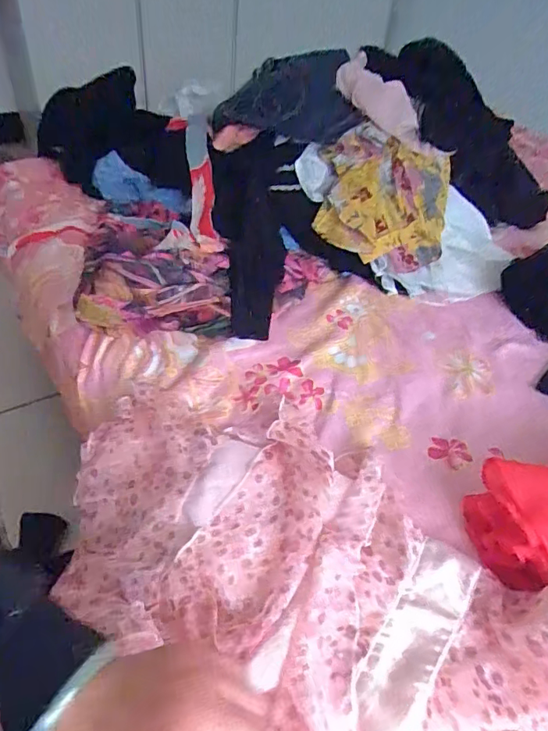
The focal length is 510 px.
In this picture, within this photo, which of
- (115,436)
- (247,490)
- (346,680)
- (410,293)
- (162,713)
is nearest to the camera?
(162,713)

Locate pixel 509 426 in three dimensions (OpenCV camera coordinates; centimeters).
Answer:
(29.2, 7.6, 63.0)

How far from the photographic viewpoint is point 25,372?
3.379 feet

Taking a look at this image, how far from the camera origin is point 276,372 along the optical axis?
0.669 meters

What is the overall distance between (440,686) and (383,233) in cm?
65.4

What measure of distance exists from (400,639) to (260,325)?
1.413ft

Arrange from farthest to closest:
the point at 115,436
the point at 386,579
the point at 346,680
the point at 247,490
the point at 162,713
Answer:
the point at 115,436 → the point at 247,490 → the point at 386,579 → the point at 346,680 → the point at 162,713

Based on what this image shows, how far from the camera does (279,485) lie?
52.1 centimetres

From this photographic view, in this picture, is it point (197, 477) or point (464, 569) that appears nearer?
point (464, 569)

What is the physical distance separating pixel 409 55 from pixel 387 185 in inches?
11.36

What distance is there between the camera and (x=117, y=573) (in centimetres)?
50.1

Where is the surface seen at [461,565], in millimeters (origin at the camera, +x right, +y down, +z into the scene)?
(172, 183, 465)

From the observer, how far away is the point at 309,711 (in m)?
0.373

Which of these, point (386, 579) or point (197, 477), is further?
point (197, 477)

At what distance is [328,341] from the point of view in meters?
0.726

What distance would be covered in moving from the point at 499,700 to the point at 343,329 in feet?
1.568

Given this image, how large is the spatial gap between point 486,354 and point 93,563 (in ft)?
1.915

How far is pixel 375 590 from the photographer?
1.496 feet

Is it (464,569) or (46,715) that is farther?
(464,569)

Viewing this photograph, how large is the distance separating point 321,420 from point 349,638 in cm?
24.8

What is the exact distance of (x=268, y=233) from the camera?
0.844 m

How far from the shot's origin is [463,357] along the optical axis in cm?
72.4

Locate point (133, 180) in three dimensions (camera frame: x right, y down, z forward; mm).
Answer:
(-257, -339, 932)
